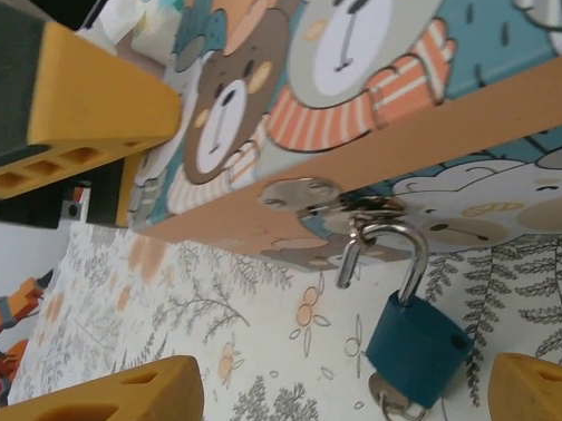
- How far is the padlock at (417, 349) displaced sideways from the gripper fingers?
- Right by 1.8 cm
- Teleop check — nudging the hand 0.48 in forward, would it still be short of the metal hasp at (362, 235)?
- Yes
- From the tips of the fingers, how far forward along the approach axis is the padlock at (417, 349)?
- 1.8 cm
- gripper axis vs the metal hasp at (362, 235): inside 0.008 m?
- No
